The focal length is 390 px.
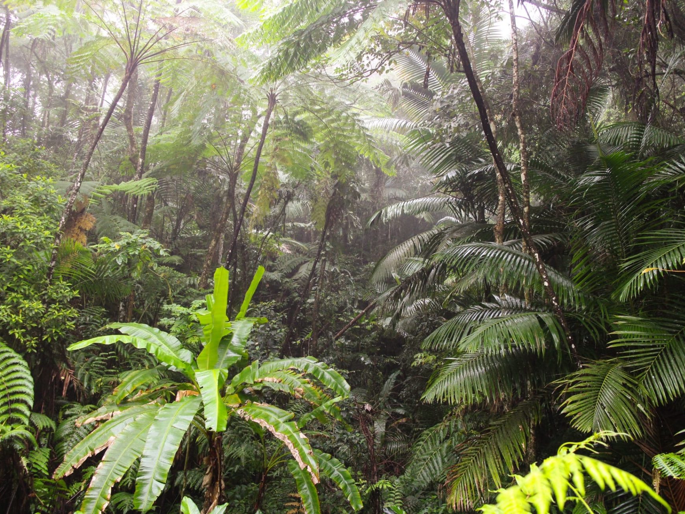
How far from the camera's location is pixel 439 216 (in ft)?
40.9

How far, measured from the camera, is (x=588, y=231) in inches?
144

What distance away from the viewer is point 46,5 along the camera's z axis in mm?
4904

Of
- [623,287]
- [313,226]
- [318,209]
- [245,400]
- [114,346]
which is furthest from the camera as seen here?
[313,226]

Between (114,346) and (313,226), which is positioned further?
(313,226)

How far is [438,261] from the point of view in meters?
4.15

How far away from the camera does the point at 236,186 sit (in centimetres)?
838

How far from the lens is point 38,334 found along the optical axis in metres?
4.09

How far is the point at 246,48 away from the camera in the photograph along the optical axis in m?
5.33

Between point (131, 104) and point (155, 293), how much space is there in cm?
460

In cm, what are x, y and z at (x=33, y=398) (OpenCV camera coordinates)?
(-289, 132, 359)

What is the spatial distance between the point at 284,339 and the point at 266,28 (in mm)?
4593

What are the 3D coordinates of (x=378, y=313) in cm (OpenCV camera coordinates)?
(63, 100, 679)

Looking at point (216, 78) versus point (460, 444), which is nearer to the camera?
point (460, 444)

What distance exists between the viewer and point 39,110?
11.3m

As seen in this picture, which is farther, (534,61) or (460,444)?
(534,61)

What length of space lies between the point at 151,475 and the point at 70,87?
475 inches

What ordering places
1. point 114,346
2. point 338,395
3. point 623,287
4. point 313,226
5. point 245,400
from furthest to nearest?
point 313,226 > point 114,346 > point 338,395 > point 245,400 > point 623,287

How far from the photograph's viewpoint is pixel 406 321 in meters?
7.31

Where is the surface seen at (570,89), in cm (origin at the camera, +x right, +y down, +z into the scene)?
(215, -158, 366)

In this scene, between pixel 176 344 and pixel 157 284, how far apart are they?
2.25 meters

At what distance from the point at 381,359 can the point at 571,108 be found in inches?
211

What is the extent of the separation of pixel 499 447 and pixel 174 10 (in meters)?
6.71
